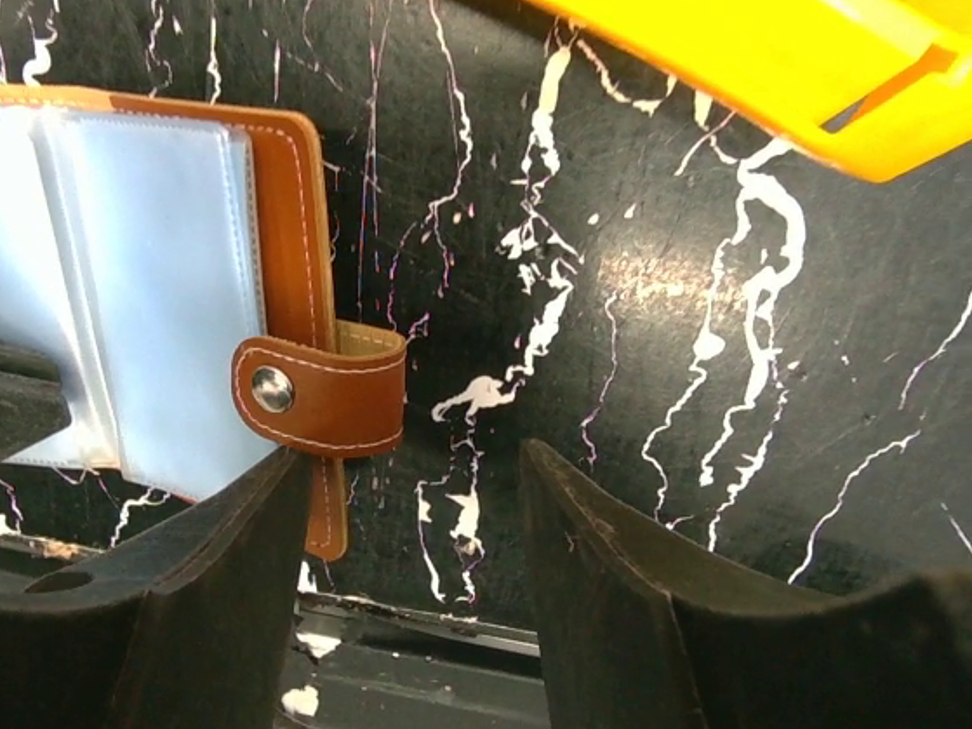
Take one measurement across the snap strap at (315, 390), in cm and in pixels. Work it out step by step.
Real size ≈ 3.4 cm
Endpoints: (232, 390), (404, 390)
Size in the image = 404 - 232 = 172 px
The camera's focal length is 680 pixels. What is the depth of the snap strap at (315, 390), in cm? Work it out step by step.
Depth = focal length * real size / size in the image = 680 * 3.4 / 172 = 13.4 cm
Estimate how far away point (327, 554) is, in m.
0.168
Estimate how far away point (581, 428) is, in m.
0.181
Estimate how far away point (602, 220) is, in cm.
15.9
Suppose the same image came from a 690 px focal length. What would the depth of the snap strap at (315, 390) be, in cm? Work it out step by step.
Depth = focal length * real size / size in the image = 690 * 3.4 / 172 = 13.6 cm
